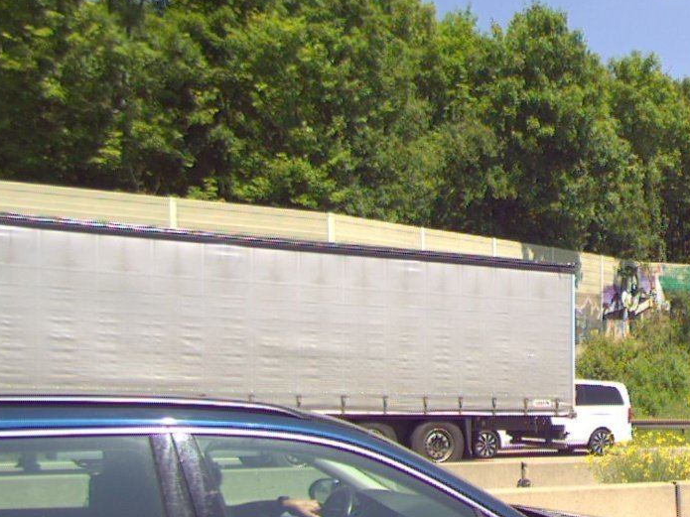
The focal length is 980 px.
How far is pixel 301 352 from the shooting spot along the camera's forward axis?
17.3m

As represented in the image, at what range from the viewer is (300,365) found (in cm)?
1730

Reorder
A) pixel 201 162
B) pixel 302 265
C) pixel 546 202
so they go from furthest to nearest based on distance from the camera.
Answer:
1. pixel 546 202
2. pixel 201 162
3. pixel 302 265

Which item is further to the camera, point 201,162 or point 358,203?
point 201,162

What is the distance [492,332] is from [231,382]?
4941 mm

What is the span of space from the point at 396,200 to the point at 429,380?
540 inches

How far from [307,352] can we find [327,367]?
0.41m

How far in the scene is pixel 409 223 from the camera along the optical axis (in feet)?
99.2

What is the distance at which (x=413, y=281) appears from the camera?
18.2 metres

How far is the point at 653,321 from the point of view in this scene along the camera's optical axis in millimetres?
40993

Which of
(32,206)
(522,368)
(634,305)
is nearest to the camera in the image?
(522,368)

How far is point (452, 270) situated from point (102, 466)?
51.8ft

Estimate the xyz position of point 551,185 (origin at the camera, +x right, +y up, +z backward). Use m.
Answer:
(7.54, 2.66, -35.85)

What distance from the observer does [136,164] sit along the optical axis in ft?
105

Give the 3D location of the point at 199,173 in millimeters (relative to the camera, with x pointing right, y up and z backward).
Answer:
(-3721, 2110, -28145)

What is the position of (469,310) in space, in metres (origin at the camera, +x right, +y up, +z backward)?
(2.32, -0.90, -18.46)

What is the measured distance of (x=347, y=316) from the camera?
1760cm

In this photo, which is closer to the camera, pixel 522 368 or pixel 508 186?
pixel 522 368

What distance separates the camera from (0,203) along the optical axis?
985 inches

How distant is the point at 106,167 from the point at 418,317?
558 inches

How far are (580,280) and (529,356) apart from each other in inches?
76.2

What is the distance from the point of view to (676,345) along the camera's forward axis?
38.1 m

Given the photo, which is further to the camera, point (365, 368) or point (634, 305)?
point (634, 305)
